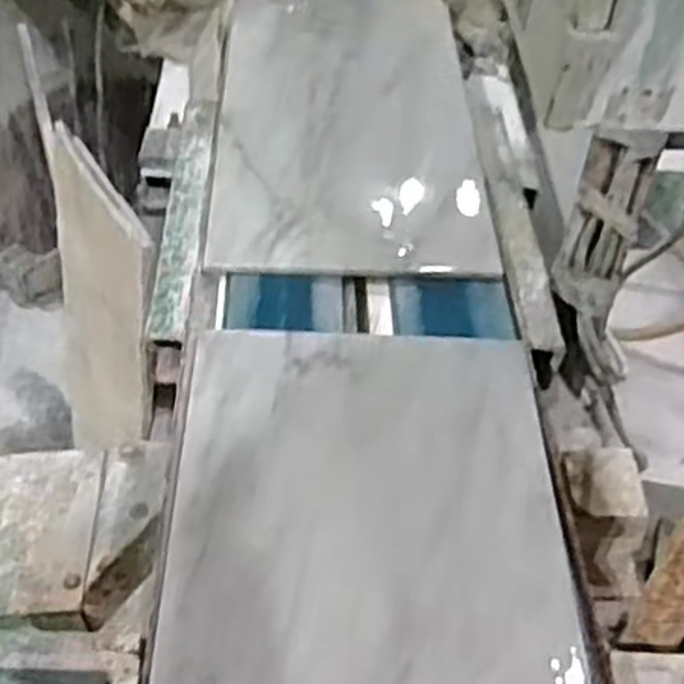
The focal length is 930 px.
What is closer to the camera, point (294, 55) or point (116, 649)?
point (116, 649)

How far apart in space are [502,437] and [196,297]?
331 mm

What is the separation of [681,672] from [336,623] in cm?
26.3

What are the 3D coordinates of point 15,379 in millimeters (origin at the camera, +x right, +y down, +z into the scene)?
(-640, 74, 1775)

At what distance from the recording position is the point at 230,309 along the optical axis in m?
0.912

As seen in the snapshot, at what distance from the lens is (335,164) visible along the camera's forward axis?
109.0 centimetres

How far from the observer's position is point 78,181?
118.6 centimetres

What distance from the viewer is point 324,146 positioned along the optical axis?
111.9 centimetres

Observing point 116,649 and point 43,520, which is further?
point 43,520

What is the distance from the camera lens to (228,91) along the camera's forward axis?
1.194m

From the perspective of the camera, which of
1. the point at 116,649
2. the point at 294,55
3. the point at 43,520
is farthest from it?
the point at 294,55

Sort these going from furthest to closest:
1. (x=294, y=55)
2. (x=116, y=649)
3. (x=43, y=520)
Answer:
(x=294, y=55) > (x=43, y=520) > (x=116, y=649)

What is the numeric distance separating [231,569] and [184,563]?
1.41 inches

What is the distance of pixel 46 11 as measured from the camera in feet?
5.738

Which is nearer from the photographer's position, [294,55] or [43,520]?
[43,520]

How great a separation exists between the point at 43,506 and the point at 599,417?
685 millimetres

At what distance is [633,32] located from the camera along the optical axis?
427 mm

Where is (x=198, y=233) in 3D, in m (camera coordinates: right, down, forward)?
(-0.154, -0.111, 0.993)

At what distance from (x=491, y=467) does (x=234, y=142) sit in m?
0.536

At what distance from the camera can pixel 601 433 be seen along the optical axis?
1.026 meters

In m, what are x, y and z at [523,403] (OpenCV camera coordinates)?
(0.154, 0.056, 0.821)

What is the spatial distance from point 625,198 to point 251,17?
2.095ft

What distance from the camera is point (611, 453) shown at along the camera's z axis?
35.38 inches
